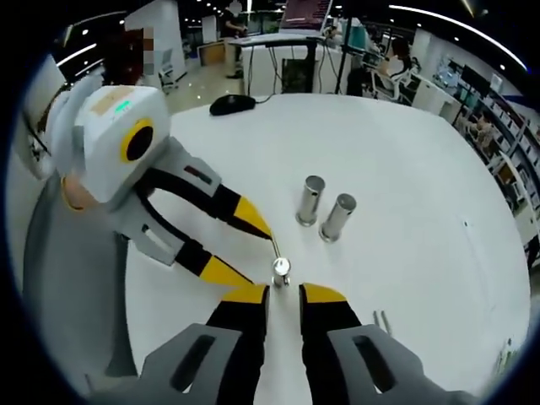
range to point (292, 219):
21.2cm.
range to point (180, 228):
20.2cm.
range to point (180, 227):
20.2cm.
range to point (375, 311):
14.8cm.
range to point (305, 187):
16.6cm.
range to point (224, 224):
20.7cm.
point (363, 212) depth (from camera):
21.9cm.
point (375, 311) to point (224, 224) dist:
20.3cm.
